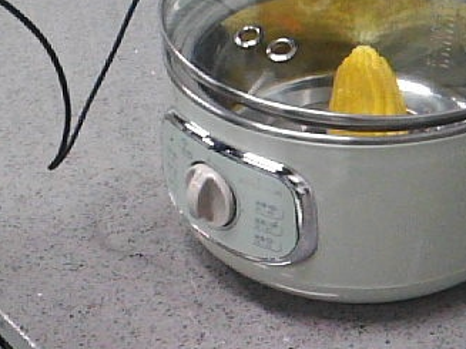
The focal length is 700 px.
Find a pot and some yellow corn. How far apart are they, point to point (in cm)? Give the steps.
Pot: pixel (388, 224), depth ≈ 36.8 cm
Yellow corn: pixel (365, 81), depth ≈ 46.0 cm
Offset across the image ≈ 9.6 cm
Depth offset = 46.0 − 36.8 = 9.2 cm
Total distance = √(offset across the image² + depth offset²) = √(9.6² + 9.2²) = 13.3 cm
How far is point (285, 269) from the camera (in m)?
0.404
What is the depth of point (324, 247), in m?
0.382
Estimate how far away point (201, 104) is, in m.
0.381
